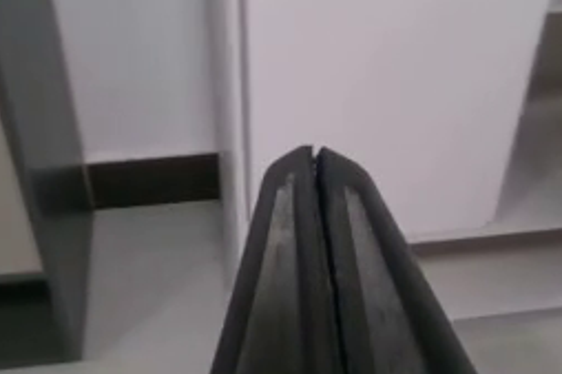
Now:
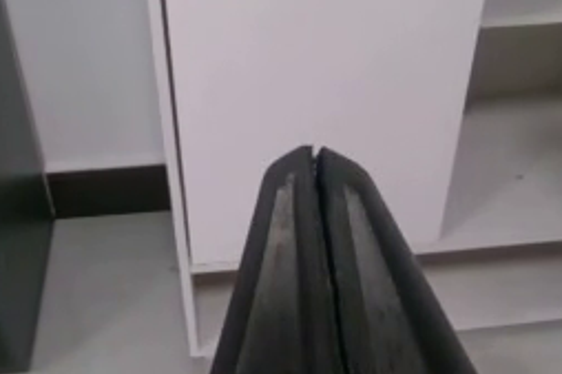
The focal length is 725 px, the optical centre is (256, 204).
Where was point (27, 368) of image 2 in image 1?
[80, 357]
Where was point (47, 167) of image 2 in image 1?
[88, 157]
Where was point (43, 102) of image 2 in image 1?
[87, 93]
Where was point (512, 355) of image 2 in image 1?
[550, 338]
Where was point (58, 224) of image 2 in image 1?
[98, 215]
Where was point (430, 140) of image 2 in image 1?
[489, 125]
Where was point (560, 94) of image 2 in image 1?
out of view
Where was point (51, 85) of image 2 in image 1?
[96, 76]
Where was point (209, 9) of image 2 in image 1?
out of view
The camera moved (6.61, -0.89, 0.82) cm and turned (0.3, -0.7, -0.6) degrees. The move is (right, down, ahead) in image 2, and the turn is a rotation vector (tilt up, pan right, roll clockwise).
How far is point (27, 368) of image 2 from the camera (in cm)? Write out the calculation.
Same point in image 1: (80, 357)
Lens distortion: small
Without the rotation = (80, 357) rotated by (-0.3, 0.7, 0.6) degrees = (88, 359)
Disparity in x = 88 - 27 = 61 px
Pixels from centre = 88 - 256 = -168 px
Depth = (focal length * move right - pixels from centre * move ahead) / disparity = (725 * 6.61 - (-168) * 0.82) / 61 = (4792.25 - (-137.76)) / 61 = 4930.01 / 61 = 80.8 cm
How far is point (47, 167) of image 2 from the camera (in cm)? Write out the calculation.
Same point in image 1: (88, 157)
Lens distortion: small
Without the rotation = (88, 157) rotated by (-0.3, 0.7, 0.6) degrees = (98, 159)
Disparity in x = 98 - 47 = 51 px
Pixels from centre = 98 - 256 = -158 px
Depth = (focal length * move right - pixels from centre * move ahead) / disparity = (725 * 6.61 - (-158) * 0.82) / 51 = (4792.25 - (-129.56)) / 51 = 4921.81 / 51 = 96.5 cm
